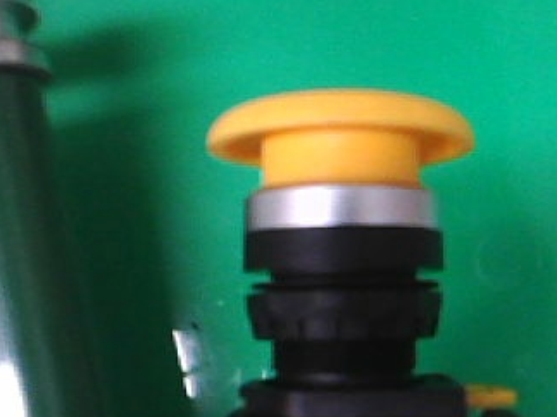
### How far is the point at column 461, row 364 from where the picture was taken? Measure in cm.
I'd say 22.1 centimetres.

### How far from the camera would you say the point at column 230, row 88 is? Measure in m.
Close to 0.228 metres.

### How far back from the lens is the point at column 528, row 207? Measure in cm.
It's 22.8 centimetres away.

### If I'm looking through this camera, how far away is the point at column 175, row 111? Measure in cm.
22.6 centimetres from the camera.

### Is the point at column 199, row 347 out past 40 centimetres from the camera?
no

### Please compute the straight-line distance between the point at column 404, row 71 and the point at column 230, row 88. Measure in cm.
I'd say 4.8 centimetres.

